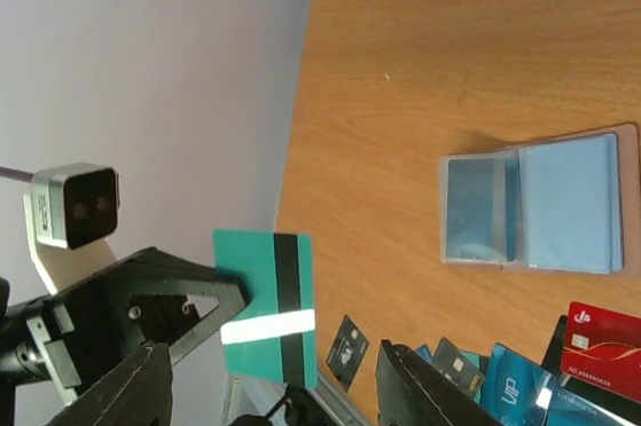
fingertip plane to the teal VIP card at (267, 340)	11.3 cm
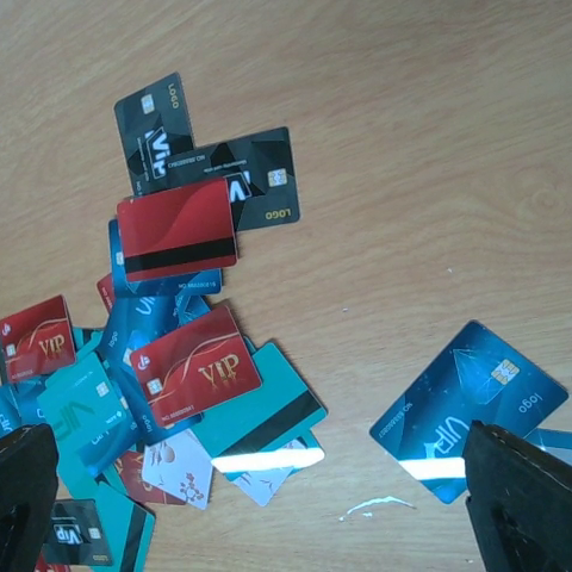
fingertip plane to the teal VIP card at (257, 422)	14.9 cm
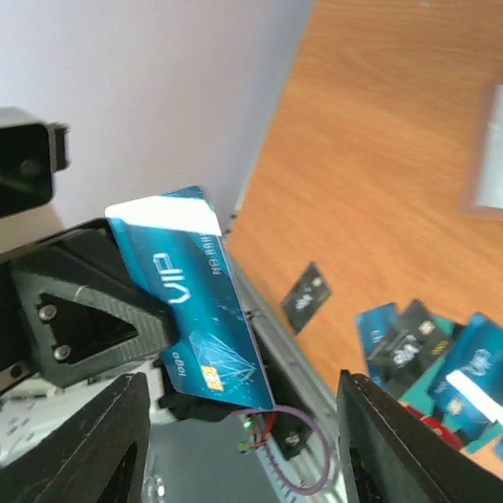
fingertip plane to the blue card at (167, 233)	6.0 cm
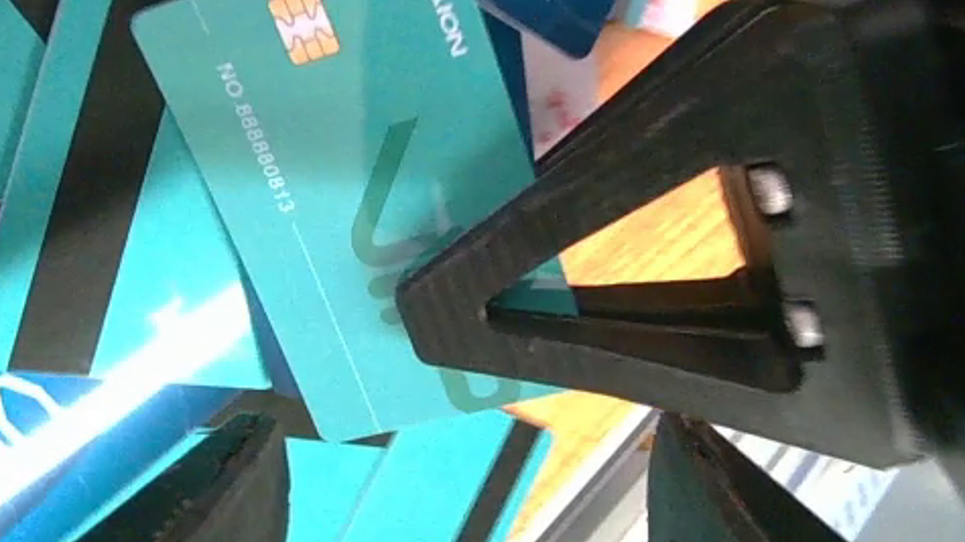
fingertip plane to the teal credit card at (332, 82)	5.0 cm
